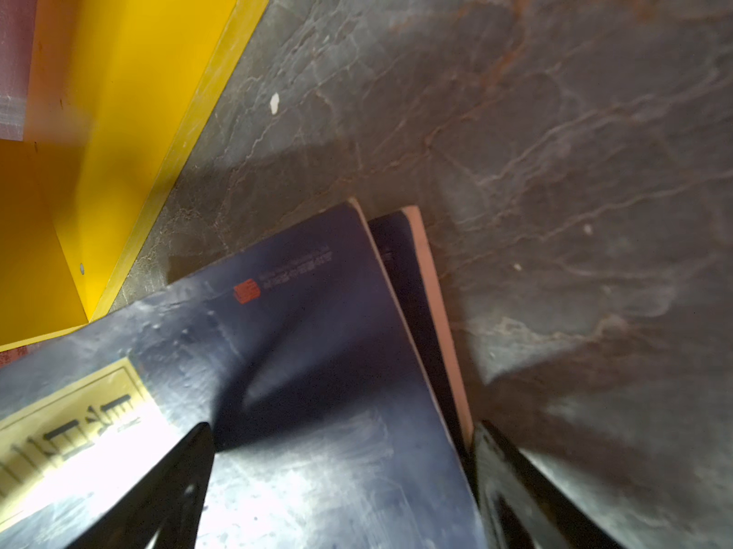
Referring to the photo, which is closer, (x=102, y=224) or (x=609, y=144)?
(x=609, y=144)

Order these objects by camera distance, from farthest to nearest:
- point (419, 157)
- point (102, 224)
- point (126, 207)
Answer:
point (102, 224) → point (126, 207) → point (419, 157)

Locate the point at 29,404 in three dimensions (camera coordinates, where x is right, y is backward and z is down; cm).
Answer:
(-10.3, -8.4, 3.7)

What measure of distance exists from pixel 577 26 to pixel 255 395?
0.412 feet

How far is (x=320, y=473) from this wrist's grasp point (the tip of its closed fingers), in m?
0.01

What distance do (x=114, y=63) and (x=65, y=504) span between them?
0.21 m

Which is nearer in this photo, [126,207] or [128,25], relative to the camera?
[128,25]

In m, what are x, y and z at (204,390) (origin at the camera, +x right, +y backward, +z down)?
(-0.051, -0.092, 0.034)

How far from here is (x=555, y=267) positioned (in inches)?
3.55

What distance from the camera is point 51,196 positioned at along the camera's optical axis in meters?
0.26

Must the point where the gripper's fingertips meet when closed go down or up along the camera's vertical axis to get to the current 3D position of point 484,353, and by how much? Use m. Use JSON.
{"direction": "up", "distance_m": 0.025}

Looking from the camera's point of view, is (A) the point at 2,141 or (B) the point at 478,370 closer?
(B) the point at 478,370

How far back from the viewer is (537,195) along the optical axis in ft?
0.29

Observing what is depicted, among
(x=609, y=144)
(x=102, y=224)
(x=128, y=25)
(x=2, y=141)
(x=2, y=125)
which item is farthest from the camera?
(x=2, y=125)

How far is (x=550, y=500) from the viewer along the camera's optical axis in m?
0.07

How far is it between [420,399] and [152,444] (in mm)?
85

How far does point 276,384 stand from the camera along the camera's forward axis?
0.09 m

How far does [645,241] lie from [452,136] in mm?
54

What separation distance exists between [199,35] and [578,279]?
17.1cm

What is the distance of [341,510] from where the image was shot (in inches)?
3.87

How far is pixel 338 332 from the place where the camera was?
0.09 metres

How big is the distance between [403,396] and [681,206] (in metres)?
0.08

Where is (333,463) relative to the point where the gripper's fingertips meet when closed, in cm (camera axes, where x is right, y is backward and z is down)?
(0.0, -0.1, 0.6)

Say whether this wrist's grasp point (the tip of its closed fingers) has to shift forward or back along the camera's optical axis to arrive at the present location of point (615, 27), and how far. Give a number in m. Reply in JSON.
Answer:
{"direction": "back", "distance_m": 0.019}

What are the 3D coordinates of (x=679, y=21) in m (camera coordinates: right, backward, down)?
(0.066, -0.072, -0.051)

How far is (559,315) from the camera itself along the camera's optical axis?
0.301 ft

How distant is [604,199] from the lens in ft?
0.27
